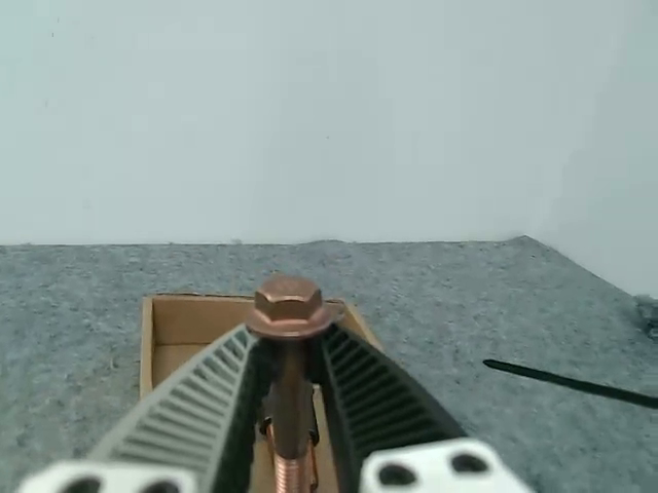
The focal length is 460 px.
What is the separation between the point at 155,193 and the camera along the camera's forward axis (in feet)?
1.47

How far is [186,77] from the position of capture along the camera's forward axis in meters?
0.41

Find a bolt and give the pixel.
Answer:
(286, 304)

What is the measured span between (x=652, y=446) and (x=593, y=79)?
0.53m

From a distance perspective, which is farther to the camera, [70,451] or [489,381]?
[489,381]

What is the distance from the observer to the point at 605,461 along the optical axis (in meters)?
0.32

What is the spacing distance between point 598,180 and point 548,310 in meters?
0.27

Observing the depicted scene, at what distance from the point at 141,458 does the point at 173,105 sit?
390mm

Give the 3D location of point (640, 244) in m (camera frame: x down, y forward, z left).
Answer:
(-0.005, 0.631, -0.424)

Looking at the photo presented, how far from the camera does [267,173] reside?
1.622 feet

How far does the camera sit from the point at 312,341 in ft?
0.36

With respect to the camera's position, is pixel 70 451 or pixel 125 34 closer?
pixel 70 451

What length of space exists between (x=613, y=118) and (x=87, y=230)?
2.237 ft

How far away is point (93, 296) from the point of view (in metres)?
0.36

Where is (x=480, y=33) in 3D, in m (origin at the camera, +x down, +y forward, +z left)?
(-0.249, 0.539, -0.177)

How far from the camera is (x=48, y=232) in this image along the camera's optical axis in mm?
417

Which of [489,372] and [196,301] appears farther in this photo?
[489,372]

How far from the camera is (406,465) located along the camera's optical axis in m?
0.07
